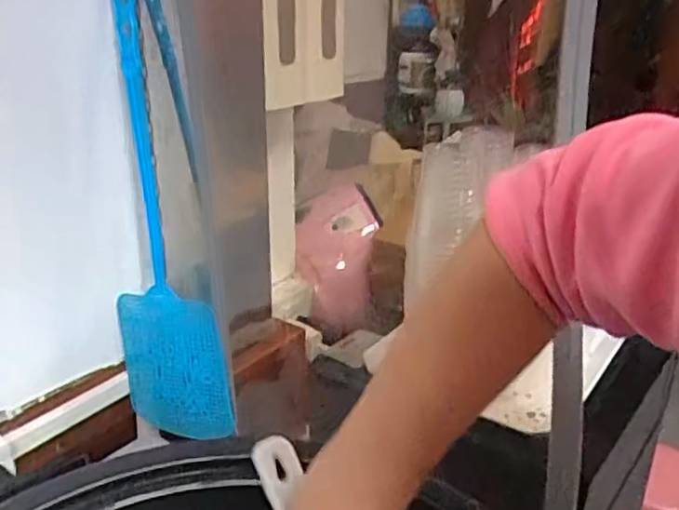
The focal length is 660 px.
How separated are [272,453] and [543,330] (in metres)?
0.18

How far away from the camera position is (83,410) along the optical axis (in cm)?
74.4

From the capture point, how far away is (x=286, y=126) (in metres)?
1.06

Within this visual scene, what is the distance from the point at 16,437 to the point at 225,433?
21.6 centimetres

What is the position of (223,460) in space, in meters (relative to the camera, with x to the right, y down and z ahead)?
(-0.076, 0.135, 0.436)

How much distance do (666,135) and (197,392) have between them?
1.879ft

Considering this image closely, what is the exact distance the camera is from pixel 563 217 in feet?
1.18

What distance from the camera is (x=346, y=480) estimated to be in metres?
0.36

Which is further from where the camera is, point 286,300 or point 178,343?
point 286,300

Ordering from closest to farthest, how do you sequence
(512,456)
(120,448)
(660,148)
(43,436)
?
(660,148), (512,456), (43,436), (120,448)

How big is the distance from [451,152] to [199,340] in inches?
13.27

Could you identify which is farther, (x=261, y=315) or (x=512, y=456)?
(x=261, y=315)

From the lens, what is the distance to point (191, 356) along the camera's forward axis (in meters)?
0.74

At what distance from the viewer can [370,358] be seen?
68.7 cm

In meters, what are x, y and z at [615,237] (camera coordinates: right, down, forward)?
(0.132, -0.008, 0.319)

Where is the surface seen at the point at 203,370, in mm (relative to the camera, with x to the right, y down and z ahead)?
(-152, 129, 741)

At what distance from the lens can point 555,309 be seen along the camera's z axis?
375 mm

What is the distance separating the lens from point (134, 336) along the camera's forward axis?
747mm

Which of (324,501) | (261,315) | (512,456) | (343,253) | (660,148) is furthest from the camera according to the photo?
(343,253)

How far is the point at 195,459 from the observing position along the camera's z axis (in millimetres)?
434

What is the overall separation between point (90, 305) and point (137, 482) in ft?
1.33

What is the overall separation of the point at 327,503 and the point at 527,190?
0.20m

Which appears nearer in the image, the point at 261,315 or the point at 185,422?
the point at 185,422
